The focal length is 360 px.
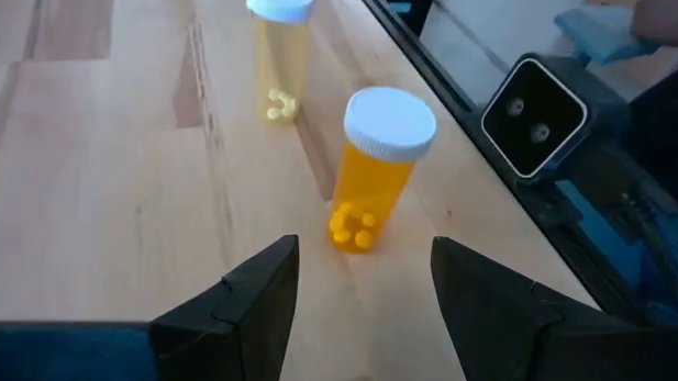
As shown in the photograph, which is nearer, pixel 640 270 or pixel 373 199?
pixel 373 199

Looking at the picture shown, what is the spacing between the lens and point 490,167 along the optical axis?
18.9 cm

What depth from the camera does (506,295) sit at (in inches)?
2.73

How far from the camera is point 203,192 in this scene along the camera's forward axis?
0.150 m

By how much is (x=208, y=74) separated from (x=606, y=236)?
0.218 meters

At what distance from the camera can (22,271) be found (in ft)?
0.387

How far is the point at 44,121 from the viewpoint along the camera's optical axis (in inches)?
6.31

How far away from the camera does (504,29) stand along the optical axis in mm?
2523

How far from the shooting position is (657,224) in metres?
0.134

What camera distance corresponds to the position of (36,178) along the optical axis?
0.141m

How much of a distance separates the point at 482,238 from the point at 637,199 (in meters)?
0.059

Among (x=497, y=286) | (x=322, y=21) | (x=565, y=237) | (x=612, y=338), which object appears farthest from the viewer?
(x=322, y=21)

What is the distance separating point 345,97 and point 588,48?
51.5cm

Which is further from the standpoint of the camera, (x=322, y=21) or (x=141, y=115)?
(x=322, y=21)

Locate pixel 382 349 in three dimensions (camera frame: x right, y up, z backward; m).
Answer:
(0.015, -0.054, -0.120)

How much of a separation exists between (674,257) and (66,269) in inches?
8.69

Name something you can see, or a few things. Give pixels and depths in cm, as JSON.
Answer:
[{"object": "orange bottle", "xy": [378, 166], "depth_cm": 10.3}, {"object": "yellowish bottle", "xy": [279, 52], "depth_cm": 15.4}]

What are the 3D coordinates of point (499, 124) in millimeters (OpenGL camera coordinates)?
(80, 33, -177)
